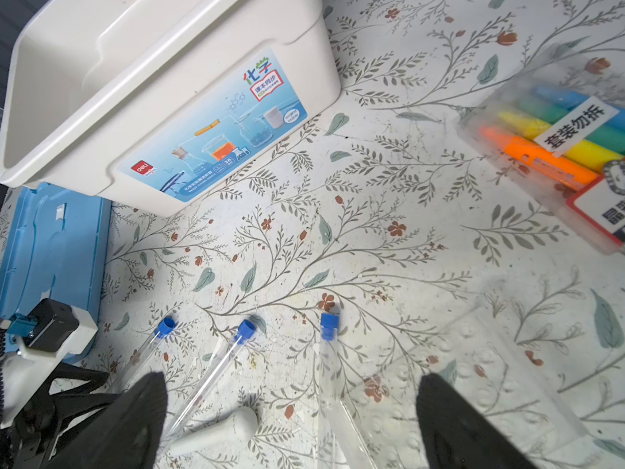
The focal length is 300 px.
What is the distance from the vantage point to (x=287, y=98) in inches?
11.58

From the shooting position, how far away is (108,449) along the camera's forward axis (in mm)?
63

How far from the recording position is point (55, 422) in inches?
10.13

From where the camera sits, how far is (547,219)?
24.0 cm

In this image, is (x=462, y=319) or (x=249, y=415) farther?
(x=249, y=415)

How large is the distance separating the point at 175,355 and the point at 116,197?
175 millimetres

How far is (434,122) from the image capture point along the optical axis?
29.3 centimetres

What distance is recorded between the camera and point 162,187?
322mm

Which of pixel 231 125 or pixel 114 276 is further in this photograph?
pixel 114 276

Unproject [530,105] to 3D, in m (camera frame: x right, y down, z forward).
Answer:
(0.174, -0.098, 0.248)

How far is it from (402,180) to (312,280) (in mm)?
124

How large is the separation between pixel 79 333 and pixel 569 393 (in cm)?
38.1

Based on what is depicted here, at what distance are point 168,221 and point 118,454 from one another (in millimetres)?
361

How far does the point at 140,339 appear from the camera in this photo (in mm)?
349

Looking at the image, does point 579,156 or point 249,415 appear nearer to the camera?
point 579,156

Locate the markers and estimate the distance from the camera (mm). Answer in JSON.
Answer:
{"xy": [572, 145], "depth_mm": 231}

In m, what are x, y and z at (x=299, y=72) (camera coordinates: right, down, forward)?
(-0.013, -0.144, 0.276)

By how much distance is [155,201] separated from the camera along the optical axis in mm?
337
